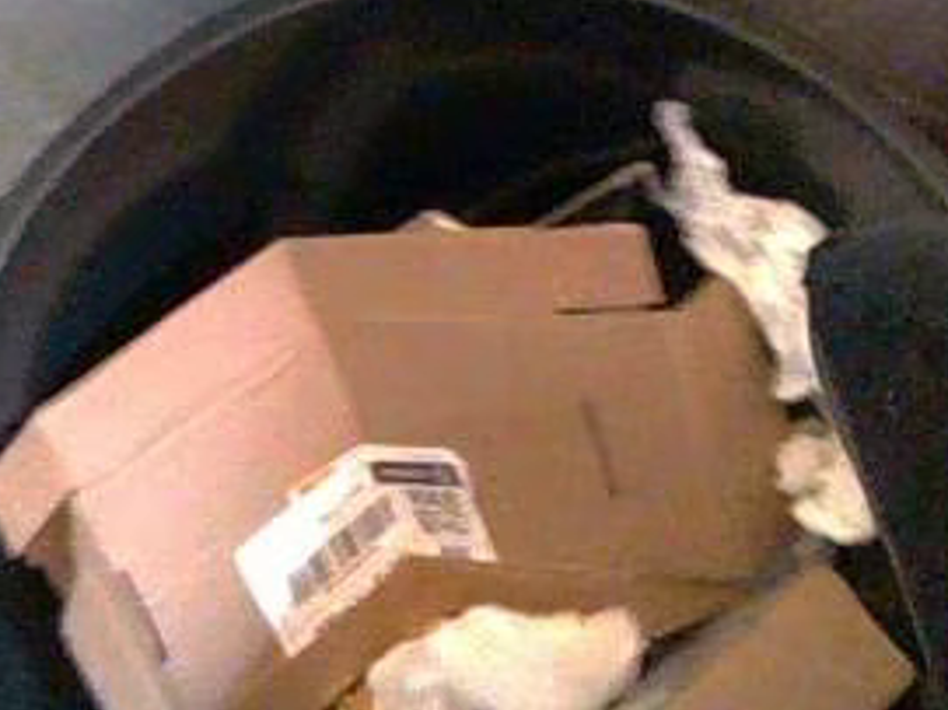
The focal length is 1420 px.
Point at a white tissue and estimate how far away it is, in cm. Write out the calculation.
Position in the image: (526, 673)
Opposite edges: (368, 678), (631, 685)
Span in pixels = √((631 − 368)² + (685 − 678)²) = 263 px
Actual span ≈ 8.7 cm
Depth = focal length × actual span ÷ span in pixels = 1420 × 8.7 ÷ 263 = 47.0 cm
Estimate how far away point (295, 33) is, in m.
0.372
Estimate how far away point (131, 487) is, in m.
0.426
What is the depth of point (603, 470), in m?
0.444
